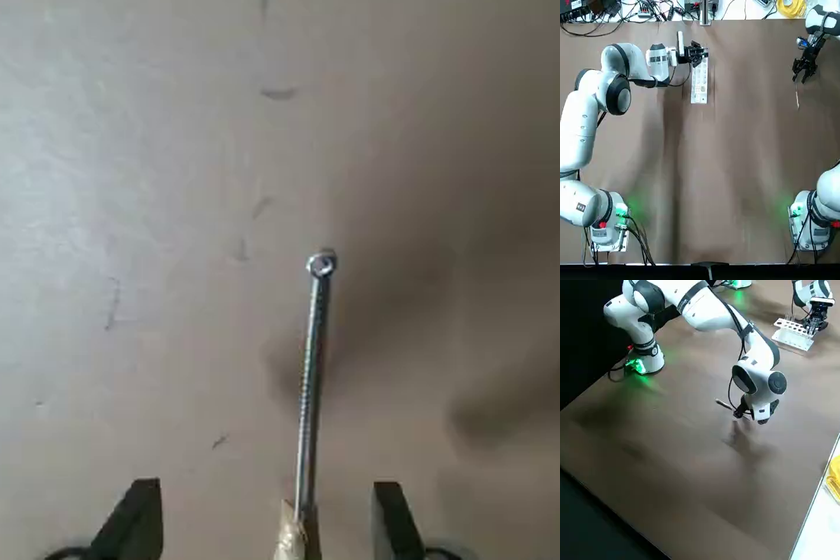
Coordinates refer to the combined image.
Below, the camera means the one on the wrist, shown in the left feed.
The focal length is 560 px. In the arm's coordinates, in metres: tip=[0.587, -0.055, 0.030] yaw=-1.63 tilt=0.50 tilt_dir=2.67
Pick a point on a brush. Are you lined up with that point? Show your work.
Brush: at (312, 391)
Going straight down, the gripper lands at: (292, 429)
Error right in the picture ≈ 0.007 m
Error up in the picture ≈ 0.017 m
Picture right, in the arm's axes = (cos(yaw), sin(yaw)) = (cos(-1.63), sin(-1.63)) = (-0.059, -0.998)
Picture up, in the arm's axes = (-sin(yaw), cos(yaw)) = (0.998, -0.059)
Move = error right * picture right + error up * picture up = 0.007 * (-0.059, -0.998) + 0.017 * (0.998, -0.059) = (0.017, -0.008) m
Target = tip + move = (0.587, -0.055) + (0.017, -0.008) = (0.604, -0.063) m
Distance to move = sqrt(0.017^2 + (-0.008)^2) = 0.019 m
Lined up (within 0.02 m)? 0.019 < 0.02, so yes
